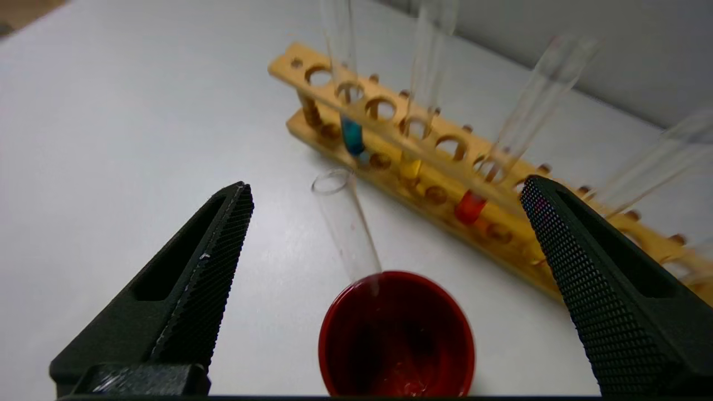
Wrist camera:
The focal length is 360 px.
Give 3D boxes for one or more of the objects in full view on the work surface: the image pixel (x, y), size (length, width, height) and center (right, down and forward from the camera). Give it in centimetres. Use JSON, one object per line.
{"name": "red cup", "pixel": [377, 363], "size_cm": [7.9, 6.1, 8.7], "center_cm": [2.2, 9.0, 22.9]}

